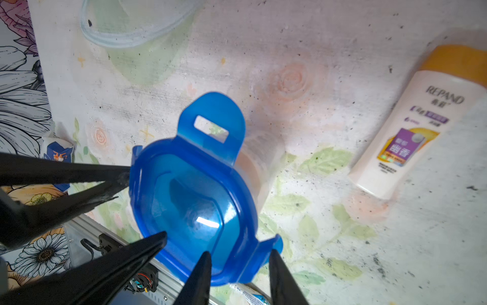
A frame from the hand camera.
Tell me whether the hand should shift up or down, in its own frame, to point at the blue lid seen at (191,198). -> Up
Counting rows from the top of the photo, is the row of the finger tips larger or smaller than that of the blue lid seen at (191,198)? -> Larger
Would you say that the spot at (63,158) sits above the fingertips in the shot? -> Yes
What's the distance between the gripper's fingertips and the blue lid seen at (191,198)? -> Roughly 1.6in
